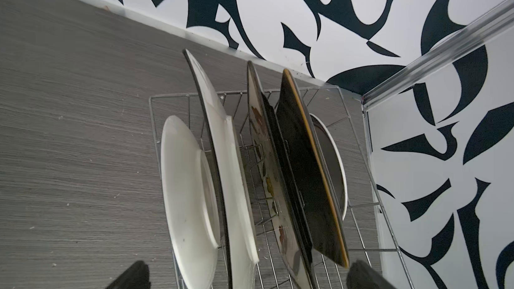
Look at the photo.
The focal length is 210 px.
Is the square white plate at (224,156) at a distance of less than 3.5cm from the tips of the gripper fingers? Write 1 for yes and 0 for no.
0

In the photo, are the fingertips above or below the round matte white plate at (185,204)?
below

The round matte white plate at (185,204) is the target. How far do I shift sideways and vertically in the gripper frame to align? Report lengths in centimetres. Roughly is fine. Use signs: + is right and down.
(-5, 3)

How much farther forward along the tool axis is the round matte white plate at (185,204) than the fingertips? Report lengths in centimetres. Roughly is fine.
8

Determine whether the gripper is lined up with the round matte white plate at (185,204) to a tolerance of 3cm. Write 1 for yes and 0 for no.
0

